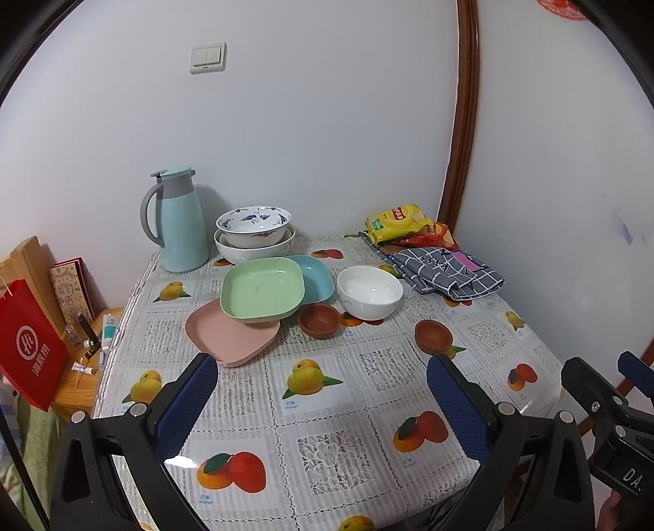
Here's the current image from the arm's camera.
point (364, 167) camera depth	67.5 cm
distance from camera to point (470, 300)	51.8 cm
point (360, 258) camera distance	64.0 cm
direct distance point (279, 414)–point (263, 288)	22.6 cm
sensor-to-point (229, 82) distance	43.2 cm
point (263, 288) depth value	44.1 cm
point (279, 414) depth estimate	28.8 cm
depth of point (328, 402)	30.8 cm
